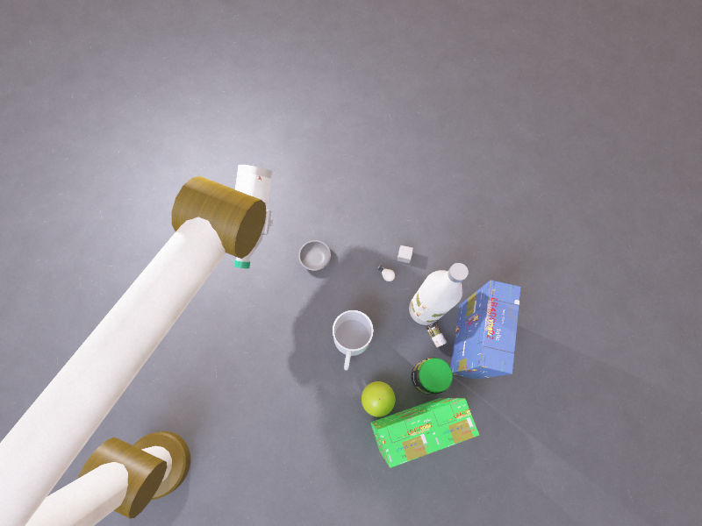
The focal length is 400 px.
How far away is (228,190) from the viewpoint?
0.58 meters

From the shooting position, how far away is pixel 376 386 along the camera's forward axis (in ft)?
2.76

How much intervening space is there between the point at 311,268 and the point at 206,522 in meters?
0.57

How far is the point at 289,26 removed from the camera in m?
1.23

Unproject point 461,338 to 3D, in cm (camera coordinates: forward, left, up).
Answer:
(87.4, -23.9, -16.5)

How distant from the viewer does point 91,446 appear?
2.790ft

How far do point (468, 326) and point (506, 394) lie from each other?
0.20 meters

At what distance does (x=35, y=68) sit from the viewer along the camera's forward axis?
1162mm

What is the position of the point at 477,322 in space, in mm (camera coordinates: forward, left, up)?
(776, -244, -114)

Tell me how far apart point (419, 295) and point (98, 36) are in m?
1.22

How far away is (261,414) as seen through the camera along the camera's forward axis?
0.88 meters

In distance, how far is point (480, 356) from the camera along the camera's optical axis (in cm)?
71.3

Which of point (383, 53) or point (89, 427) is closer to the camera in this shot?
point (89, 427)

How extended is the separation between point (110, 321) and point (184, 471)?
478mm

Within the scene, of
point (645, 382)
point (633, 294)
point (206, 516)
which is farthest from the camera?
point (633, 294)

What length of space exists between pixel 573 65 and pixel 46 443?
146.9 centimetres

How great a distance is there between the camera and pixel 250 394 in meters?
0.89

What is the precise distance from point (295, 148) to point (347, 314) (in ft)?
1.63

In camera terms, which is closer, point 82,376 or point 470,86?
point 82,376

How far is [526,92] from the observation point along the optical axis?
1.16 m

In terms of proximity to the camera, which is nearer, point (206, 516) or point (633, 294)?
point (206, 516)

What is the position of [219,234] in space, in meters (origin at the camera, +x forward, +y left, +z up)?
(0.563, 0.183, 0.040)

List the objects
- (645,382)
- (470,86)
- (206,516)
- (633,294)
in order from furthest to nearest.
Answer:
1. (470,86)
2. (633,294)
3. (645,382)
4. (206,516)
